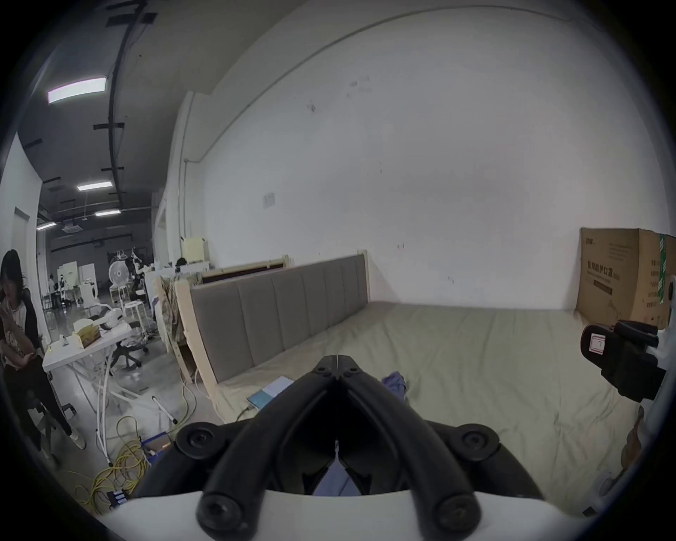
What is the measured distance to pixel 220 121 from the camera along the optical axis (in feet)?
8.62

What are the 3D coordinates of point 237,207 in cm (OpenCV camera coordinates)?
(-143.3, -90.2, 251.1)

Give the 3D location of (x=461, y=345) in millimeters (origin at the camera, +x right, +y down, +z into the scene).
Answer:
(503, 303, 685)

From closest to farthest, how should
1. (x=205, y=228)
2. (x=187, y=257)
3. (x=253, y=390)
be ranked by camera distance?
(x=253, y=390), (x=187, y=257), (x=205, y=228)

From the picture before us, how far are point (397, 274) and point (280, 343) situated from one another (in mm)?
912

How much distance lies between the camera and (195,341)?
0.52 metres

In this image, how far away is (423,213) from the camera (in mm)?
1187

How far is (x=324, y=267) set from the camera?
41.45 inches

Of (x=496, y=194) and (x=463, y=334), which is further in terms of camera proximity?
(x=496, y=194)

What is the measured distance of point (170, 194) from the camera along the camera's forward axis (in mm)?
3029

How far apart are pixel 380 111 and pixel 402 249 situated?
1.08m

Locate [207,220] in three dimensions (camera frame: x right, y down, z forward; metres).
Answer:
(-2.589, -1.007, 3.324)

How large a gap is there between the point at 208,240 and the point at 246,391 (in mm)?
3780

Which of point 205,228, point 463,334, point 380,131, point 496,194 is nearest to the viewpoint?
point 463,334

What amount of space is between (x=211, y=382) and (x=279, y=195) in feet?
6.04

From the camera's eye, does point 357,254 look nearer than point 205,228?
Yes

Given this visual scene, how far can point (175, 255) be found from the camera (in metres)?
3.23

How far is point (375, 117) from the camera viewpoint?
4.003 ft

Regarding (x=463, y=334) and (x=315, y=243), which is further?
(x=315, y=243)

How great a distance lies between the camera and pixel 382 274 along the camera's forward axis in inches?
56.21

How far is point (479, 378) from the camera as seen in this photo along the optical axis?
18.38 inches

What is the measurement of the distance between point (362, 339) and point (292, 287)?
15.52 inches

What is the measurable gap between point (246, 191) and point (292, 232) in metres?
1.08
